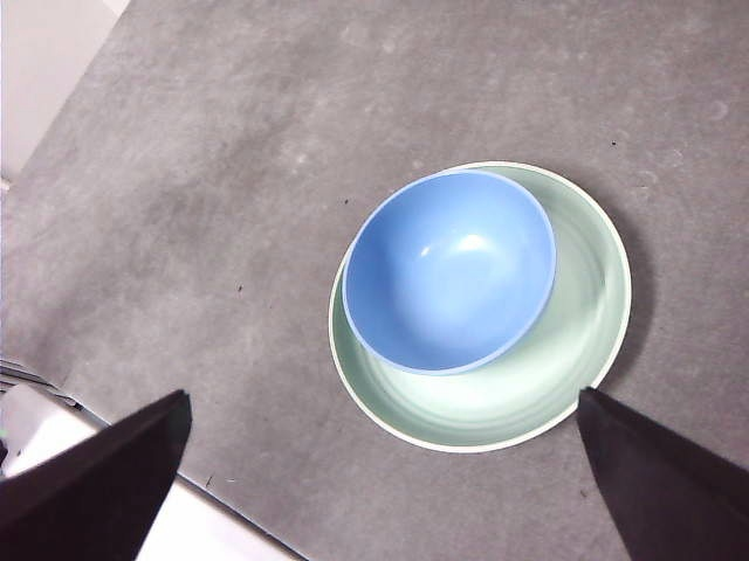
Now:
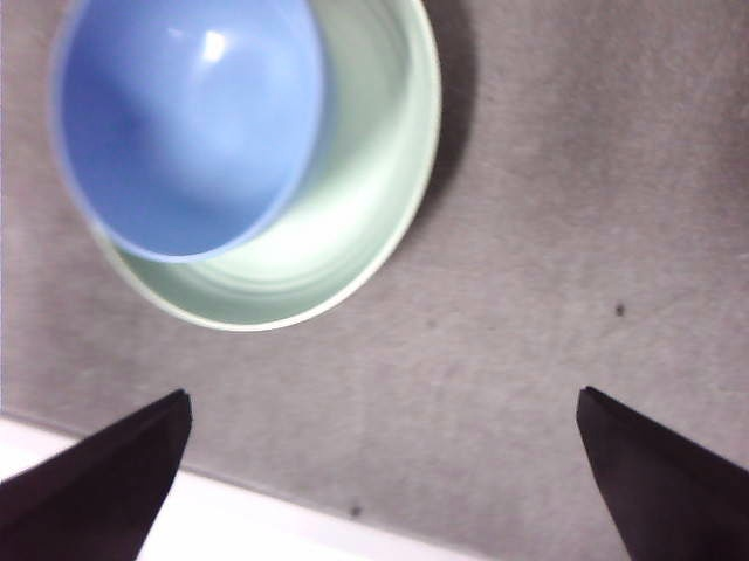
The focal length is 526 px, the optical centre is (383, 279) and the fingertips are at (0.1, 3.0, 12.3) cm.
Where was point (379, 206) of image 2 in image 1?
[558, 384]
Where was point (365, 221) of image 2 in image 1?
[544, 392]
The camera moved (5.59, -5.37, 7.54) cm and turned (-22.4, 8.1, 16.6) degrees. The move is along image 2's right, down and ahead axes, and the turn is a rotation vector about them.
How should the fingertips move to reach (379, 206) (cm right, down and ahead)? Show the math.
Same point in image 1: (558, 384)
Lens distortion: small
Without the rotation = (558, 384) rotated by (22.4, -8.1, -16.6) degrees = (473, 135)
Disparity in x = 473 − 379 = 94 px
Pixels from centre = 473 − 383 = 90 px
Depth = (focal length × move right − pixels from centre × move ahead) / disparity = (526 × 5.59 − 90 × 7.54) / 94 = (2940.34 − 678.6) / 94 = 2261.74 / 94 = 24.1 cm
Right of the camera = (x − centre x) × depth / focal length = (379 − 383) × 24.1 / 526 = -0.2 cm
Down from the camera = (y − centre y) × depth / focal length = (206 − 279) × 24.1 / 526 = -3.3 cm
From the fingertips = (right, down, depth) − fingertips = (-0.2, -3.3, 24.1) − (0.1, 3.0, 12.3) = (-0.3, -6.3, 11.8) cm
Between the fingers? no
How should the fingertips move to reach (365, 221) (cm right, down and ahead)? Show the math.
Same point in image 1: (544, 392)
Lens distortion: small
Without the rotation = (544, 392) rotated by (22.4, -8.1, -16.6) degrees = (462, 147)
Disparity in x = 462 − 365 = 97 px
Pixels from centre = 462 − 383 = 79 px
Depth = (focal length × move right − pixels from centre × move ahead) / disparity = (526 × 5.59 − 79 × 7.54) / 97 = (2940.34 − 595.66) / 97 = 2344.68 / 97 = 24.2 cm
Right of the camera = (x − centre x) × depth / focal length = (365 − 383) × 24.2 / 526 = -0.8 cm
Down from the camera = (y − centre y) × depth / focal length = (221 − 279) × 24.2 / 526 = -2.7 cm
From the fingertips = (right, down, depth) − fingertips = (-0.8, -2.7, 24.2) − (0.1, 3.0, 12.3) = (-0.9, -5.7, 11.9) cm
Between the fingers? no
